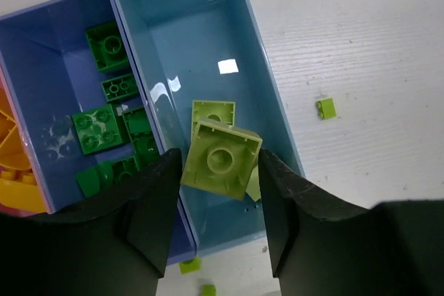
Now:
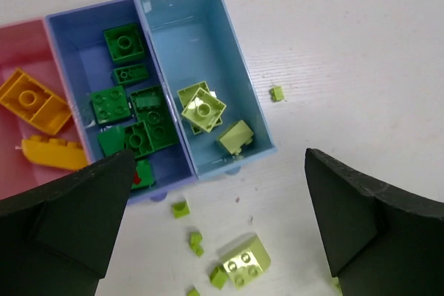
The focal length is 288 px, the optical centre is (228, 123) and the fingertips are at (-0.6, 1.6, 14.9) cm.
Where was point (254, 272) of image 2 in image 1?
out of view
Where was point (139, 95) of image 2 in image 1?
[133, 115]
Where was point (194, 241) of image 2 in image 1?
[205, 292]
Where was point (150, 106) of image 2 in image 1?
[146, 132]
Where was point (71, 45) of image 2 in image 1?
[46, 50]
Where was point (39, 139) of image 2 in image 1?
[11, 175]
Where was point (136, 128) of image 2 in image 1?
[126, 164]
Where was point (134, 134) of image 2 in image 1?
[125, 171]
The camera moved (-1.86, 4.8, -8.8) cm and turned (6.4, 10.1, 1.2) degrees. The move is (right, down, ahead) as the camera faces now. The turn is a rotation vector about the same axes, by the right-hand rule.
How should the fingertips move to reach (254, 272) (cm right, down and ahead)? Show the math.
In image 1: out of view, so can't triangulate
Depth ≈ 29.3 cm
Right of the camera = (x − centre x) × depth / focal length = (254 − 228) × 29.3 / 288 = 2.6 cm
Down from the camera = (y − centre y) × depth / focal length = (272 − 123) × 29.3 / 288 = 15.2 cm
Offset = (right, down, depth) − fingertips = (2.6, 15.2, 29.3) − (-0.6, 1.6, 14.9) = (3.2, 13.6, 14.4) cm
Would the fingertips close on that exact spot? no
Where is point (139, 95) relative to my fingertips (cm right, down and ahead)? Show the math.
In image 1: (133, 115)
Lens distortion: small
Corrected for the turn = (133, 115) rotated by (-6.4, -10.1, -1.2) degrees = (72, 151)
Parallax in x = 72 − 139 = -67 px
Pixels from centre = 72 − 228 = -156 px
Depth = (focal length × move right − pixels from centre × move ahead) / parallax = (288 × (-1.86) − (-156) × (-8.8)) / (-67) = (-535.68 − 1372.8) / (-67) = -1908.48 / (-67) = 28.5 cm
Right of the camera = (x − centre x) × depth / focal length = (139 − 228) × 28.5 / 288 = -8.8 cm
Down from the camera = (y − centre y) × depth / focal length = (95 − 123) × 28.5 / 288 = -2.8 cm
Offset = (right, down, depth) − fingertips = (-8.8, -2.8, 28.5) − (-0.6, 1.6, 14.9) = (-8.2, -4.4, 13.6) cm
Would the fingertips close on that exact spot? no
